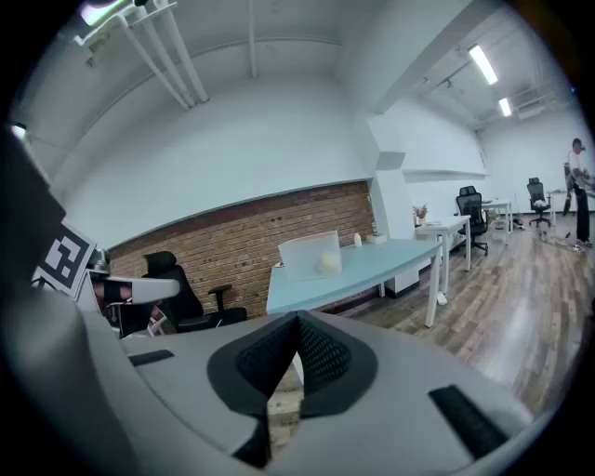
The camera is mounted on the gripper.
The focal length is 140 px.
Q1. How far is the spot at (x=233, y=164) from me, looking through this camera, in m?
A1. Close to 1.128 m.

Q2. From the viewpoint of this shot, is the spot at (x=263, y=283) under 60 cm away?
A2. no

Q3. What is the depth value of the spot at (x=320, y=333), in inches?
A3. 2.8 in or so.

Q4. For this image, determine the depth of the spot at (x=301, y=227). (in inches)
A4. It's about 53.8 in away.

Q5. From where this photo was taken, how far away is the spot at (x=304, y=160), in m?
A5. The depth is 1.211 m.

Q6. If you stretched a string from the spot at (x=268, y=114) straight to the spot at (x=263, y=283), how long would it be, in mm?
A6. Straight line: 1720 mm.

